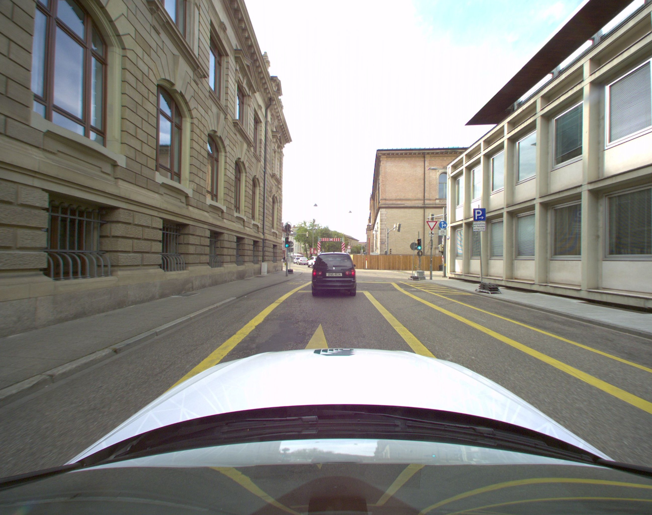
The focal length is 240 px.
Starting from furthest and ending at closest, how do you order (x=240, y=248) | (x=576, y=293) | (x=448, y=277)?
(x=448, y=277) → (x=240, y=248) → (x=576, y=293)

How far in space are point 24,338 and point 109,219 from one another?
3390 millimetres

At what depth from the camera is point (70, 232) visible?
5.63m

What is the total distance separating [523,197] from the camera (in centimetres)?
1180

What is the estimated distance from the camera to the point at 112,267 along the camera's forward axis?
6518 millimetres

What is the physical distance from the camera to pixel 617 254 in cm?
787

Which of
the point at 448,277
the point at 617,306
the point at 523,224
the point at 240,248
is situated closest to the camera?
the point at 617,306

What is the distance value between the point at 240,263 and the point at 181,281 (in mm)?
6808

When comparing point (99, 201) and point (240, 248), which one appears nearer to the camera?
point (99, 201)

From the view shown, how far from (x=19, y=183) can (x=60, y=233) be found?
131 centimetres

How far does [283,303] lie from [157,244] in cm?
453

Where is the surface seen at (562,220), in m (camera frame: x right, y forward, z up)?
(10.26, 10.80, 1.54)

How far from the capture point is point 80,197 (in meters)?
5.55

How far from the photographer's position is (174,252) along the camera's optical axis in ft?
31.7

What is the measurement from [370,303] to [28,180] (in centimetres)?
827

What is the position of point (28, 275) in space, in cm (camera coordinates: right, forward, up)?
(-565, 457, -36)

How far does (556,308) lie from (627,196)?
4.29m

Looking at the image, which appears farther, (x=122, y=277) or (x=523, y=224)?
(x=523, y=224)

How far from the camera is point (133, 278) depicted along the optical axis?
6909 millimetres

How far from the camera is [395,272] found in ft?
86.8

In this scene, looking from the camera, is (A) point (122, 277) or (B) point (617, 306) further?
(B) point (617, 306)

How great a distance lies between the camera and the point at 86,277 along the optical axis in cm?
582

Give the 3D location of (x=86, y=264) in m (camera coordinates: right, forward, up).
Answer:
(-6.41, 6.40, -0.21)
